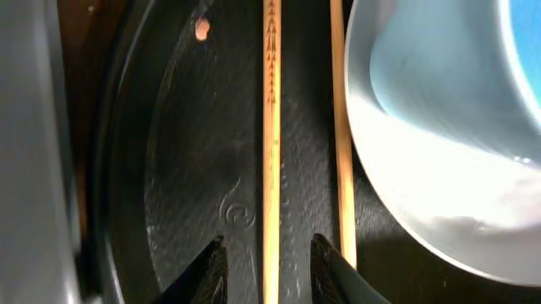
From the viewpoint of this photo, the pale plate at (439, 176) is 130 mm away.
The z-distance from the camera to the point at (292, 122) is 131 mm.
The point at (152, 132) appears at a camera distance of 128 mm.
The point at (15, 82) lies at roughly 84 mm from the camera.
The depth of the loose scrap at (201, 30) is 125 mm.
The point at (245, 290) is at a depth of 138 mm.
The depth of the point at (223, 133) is 130 mm.
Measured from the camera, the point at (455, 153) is 129 mm away.
